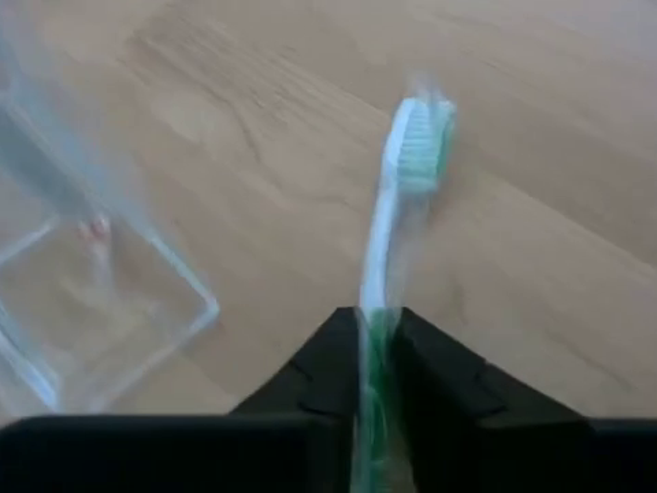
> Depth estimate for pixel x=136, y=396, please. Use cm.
10 cm
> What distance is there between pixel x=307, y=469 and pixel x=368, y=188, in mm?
85 mm
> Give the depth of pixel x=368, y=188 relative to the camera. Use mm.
113 mm
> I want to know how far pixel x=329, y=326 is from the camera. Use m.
0.09 m
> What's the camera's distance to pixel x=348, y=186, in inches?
4 in
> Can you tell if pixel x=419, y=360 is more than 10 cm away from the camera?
nope
